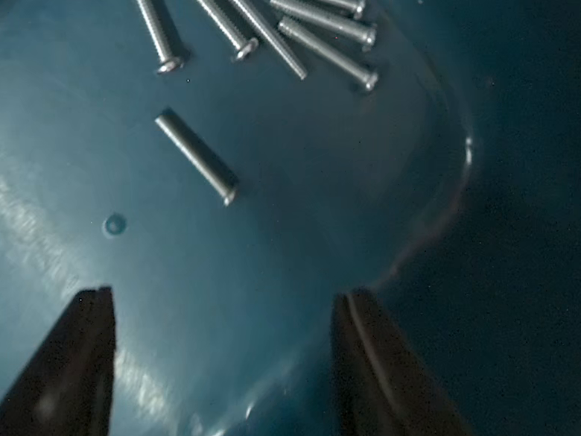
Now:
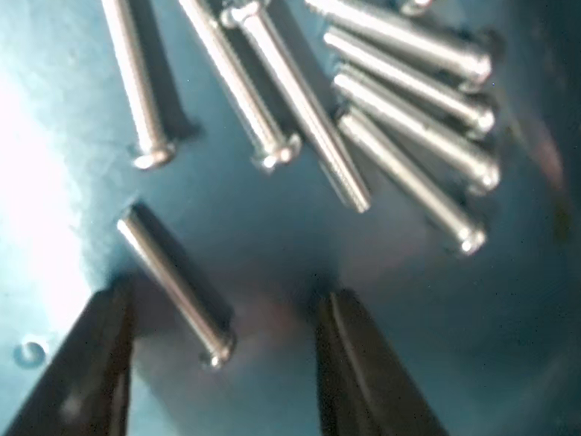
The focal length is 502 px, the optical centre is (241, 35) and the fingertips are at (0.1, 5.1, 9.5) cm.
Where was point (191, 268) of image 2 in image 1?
[204, 146]
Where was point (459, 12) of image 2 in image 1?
out of view
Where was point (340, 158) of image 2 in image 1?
[282, 46]
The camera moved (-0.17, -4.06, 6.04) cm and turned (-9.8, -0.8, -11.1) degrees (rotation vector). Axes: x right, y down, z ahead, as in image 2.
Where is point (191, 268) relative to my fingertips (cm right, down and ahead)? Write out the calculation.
Match in image 1: (204, 146)
Lens distortion: small
Corrected for the turn = (204, 146) rotated by (9.8, 0.8, 11.1) degrees = (200, 51)
Disparity in y = 51 - 268 = -217 px
Pixels from centre = 51 - 35 = 16 px
Depth = (focal length * move down - pixels from centre * move ahead) / disparity = (502 * (-4.06) - 16 * 6.04) / (-217) = (-2038.12 - 96.64) / (-217) = -2134.76 / (-217) = 9.8 cm
Right of the camera ≈ -1.0 cm
Down from the camera ≈ 4.3 cm
From the fingertips = (right, down, depth) - fingertips = (-1.0, 4.3, 9.8) - (0.1, 5.1, 9.5) = (-1.1, -0.8, 0.3) cm
Would closing now pinch that exact spot? maybe
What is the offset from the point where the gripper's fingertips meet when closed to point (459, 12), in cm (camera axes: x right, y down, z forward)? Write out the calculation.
Match in image 1: out of view, so can't triangulate
Estimated depth ≈ 8.8 cm
Right of the camera = (x - centre x) * depth / focal length = (459 - 241) * 8.8 / 502 = 3.8 cm
Down from the camera = (y - centre y) * depth / focal length = (12 - 35) * 8.8 / 502 = -0.4 cm
From the fingertips = (right, down, depth) - fingertips = (3.8, -0.4, 8.8) - (0.1, 5.1, 9.5) = (3.7, -5.5, -0.7) cm
Would closing now pinch that exact spot? no
